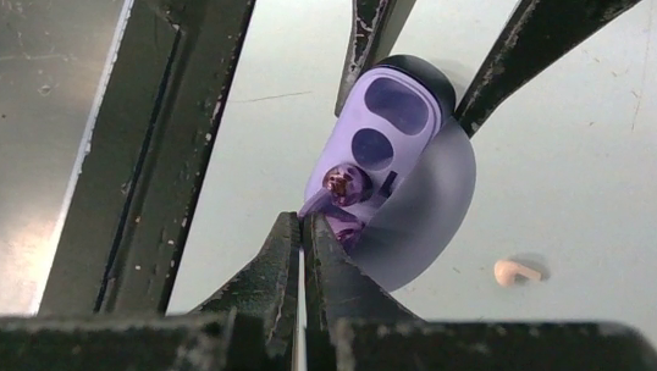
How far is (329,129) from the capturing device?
42.5cm

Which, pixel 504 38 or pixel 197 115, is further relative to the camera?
pixel 197 115

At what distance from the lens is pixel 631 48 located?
14.80 inches

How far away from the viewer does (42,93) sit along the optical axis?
1.643ft

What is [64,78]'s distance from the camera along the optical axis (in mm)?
496

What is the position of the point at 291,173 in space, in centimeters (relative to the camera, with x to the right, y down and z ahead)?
(-3.1, -1.0, 43.0)

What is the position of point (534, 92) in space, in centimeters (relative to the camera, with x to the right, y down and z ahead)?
(15.1, -6.9, 38.9)

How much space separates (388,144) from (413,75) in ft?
0.065

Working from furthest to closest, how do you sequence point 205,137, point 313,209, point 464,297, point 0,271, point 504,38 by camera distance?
point 0,271
point 205,137
point 464,297
point 313,209
point 504,38

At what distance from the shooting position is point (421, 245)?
14.8 cm

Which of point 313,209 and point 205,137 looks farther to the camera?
point 205,137

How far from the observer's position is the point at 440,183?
0.143 m

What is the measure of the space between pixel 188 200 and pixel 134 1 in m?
0.200

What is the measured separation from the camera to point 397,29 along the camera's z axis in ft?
0.471

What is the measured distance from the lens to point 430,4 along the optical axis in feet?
1.360

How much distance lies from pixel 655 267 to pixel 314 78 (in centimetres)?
28.1

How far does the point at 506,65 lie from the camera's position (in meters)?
0.125

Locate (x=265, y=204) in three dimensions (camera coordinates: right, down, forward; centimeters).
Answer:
(-5.2, 1.5, 43.3)

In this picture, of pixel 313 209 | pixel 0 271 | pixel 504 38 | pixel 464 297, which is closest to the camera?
pixel 504 38

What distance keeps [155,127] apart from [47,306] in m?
0.193

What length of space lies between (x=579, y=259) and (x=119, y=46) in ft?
1.403

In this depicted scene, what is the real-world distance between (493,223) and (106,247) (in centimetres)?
32.7

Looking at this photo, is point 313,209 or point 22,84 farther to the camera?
point 22,84
